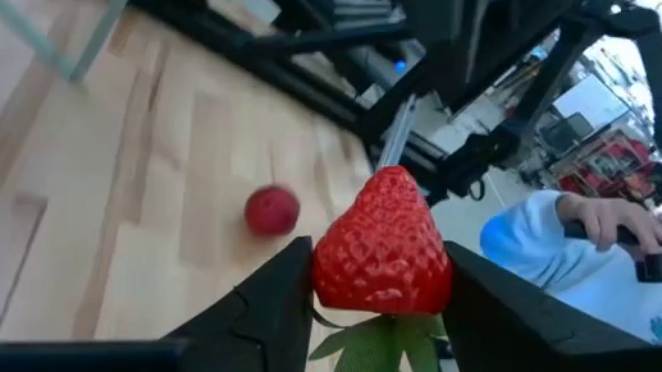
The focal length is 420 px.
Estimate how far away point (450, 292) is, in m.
0.092
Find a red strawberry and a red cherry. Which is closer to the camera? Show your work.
Red strawberry: at (380, 271), depth: about 8.4 cm
Red cherry: at (273, 206), depth: about 34.6 cm
Comparison: 8.4 < 34.6
Closer: red strawberry
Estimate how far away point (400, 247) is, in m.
0.087
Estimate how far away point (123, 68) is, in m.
0.379
